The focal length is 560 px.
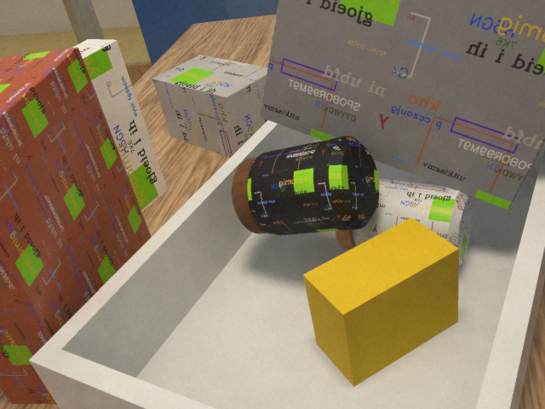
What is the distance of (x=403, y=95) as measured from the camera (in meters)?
0.39

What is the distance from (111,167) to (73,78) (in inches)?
3.03

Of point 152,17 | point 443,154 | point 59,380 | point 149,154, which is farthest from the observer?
point 152,17

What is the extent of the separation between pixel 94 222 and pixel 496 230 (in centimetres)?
32.1

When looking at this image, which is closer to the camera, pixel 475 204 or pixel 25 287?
pixel 25 287

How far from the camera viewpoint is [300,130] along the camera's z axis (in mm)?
445

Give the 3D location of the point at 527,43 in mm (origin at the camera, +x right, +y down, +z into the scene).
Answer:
(156, -99, 344)

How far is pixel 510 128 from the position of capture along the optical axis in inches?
14.72

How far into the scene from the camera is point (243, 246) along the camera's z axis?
508 millimetres

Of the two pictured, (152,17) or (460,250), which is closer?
(460,250)

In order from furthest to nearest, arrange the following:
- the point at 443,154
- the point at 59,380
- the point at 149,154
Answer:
the point at 149,154, the point at 443,154, the point at 59,380

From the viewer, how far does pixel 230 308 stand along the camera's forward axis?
0.45 m

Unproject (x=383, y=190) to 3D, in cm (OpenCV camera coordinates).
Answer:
(8.5, -1.1, 42.9)

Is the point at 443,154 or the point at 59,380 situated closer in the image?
the point at 59,380

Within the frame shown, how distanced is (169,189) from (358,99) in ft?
0.92

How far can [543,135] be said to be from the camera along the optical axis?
36.7 cm

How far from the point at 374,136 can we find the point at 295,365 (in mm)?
175

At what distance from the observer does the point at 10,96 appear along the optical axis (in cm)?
34.7

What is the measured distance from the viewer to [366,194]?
398 mm

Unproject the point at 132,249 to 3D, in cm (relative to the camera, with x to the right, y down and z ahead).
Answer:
(-11.8, 3.8, 47.4)

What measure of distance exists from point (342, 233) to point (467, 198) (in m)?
0.10

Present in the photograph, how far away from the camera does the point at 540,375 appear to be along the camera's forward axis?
0.35 metres

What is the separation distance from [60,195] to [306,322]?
19.8cm
